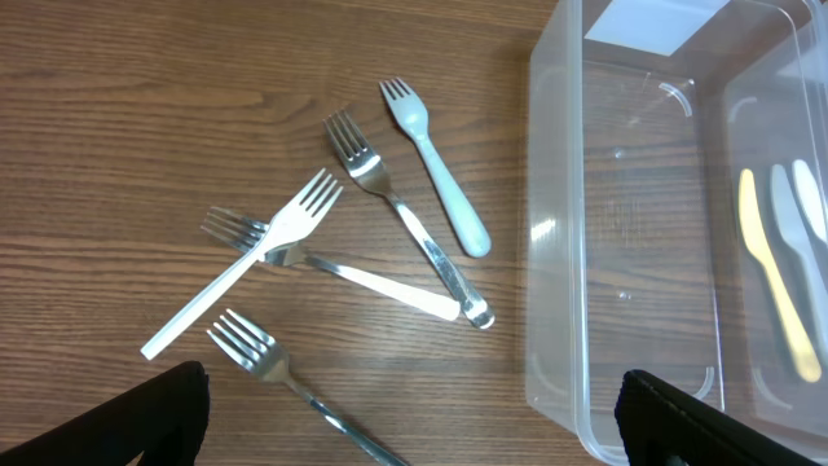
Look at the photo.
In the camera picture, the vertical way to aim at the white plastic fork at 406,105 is up.
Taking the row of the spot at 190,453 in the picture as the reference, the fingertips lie above it.
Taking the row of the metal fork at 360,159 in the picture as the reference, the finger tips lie below it.
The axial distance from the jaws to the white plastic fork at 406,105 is 267 millimeters.
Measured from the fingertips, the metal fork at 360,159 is 240 millimeters away.
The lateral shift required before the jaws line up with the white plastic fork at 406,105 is 7 millimeters left.
